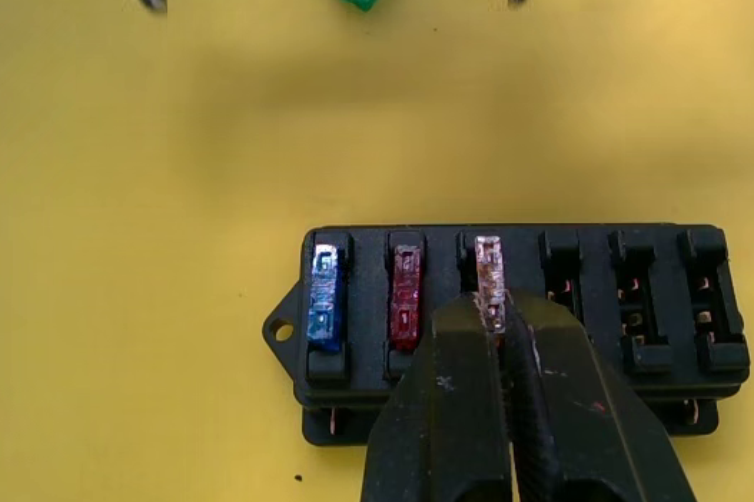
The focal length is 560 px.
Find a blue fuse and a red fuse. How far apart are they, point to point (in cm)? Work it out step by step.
Blue fuse: at (325, 302), depth: about 11.4 cm
Red fuse: at (408, 271), depth: about 11.9 cm
Offset across the image: about 1.8 cm
Depth offset = 11.9 - 11.4 = 0.5 cm
Straight-line distance = sqrt(offset across the image^2 + depth offset^2) = sqrt(1.8^2 + 0.5^2) = 1.9 cm
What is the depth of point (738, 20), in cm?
17.3
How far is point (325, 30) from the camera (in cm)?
16.5
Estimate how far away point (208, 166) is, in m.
0.149
